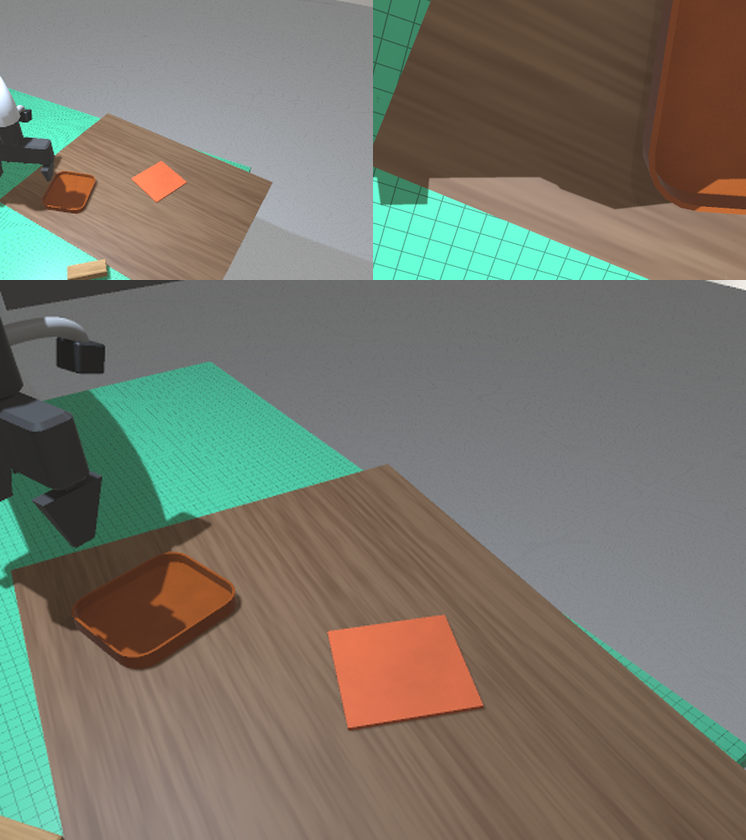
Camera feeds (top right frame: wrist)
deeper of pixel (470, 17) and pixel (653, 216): pixel (653, 216)
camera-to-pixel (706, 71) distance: 18 cm
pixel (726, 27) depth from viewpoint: 17 cm
